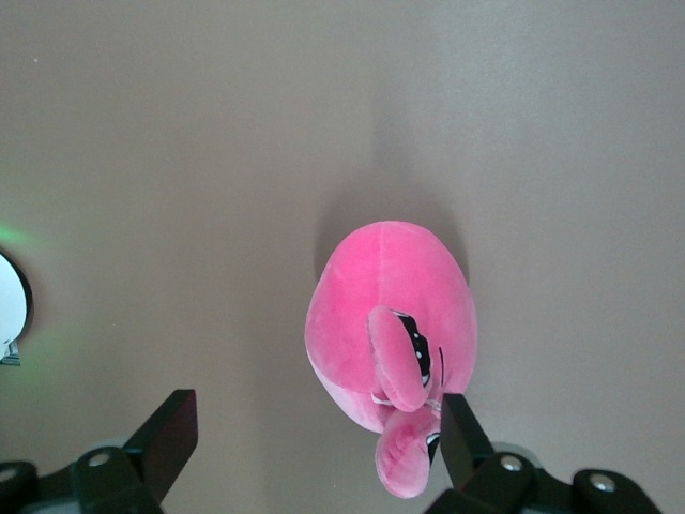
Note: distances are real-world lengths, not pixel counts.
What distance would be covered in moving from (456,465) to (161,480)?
0.297 feet

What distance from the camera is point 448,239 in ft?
1.315

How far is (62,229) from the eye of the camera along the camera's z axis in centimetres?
51.7

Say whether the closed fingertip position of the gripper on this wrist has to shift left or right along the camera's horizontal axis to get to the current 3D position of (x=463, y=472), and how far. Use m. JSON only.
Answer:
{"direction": "right", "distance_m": 0.045}

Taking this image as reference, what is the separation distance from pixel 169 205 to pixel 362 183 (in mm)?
226

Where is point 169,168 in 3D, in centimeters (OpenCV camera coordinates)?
(-19.7, -10.4, 46.3)

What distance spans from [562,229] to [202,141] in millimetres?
372

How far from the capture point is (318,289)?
354 mm

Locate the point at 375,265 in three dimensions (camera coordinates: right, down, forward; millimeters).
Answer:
(23, 3, 324)

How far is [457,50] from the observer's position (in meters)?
0.368

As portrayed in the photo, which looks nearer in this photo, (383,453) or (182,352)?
(383,453)

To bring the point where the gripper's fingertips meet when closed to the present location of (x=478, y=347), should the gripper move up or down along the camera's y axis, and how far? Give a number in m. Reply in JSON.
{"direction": "down", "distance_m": 0.024}

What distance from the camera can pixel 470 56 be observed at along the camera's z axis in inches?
14.41

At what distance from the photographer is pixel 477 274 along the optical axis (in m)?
0.402

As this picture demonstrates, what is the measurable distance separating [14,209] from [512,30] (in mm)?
611

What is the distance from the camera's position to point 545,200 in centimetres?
37.4

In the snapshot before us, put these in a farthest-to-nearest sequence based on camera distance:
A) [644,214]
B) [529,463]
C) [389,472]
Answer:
[644,214] > [389,472] > [529,463]

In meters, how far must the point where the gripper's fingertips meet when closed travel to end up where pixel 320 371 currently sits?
0.170

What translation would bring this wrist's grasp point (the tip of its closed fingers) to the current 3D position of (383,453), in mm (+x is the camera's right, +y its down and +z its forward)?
(35, 62, 105)

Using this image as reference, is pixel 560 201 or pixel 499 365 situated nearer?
pixel 560 201

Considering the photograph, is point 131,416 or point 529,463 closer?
point 529,463

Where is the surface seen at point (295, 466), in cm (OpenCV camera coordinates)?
(-6.0, 24.7, 49.8)

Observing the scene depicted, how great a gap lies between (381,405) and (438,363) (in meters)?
0.051

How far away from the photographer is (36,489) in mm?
102

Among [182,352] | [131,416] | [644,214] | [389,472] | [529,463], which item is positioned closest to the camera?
[529,463]

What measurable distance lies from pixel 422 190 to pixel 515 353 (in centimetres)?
18.5

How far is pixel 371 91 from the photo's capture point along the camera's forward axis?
1.288ft
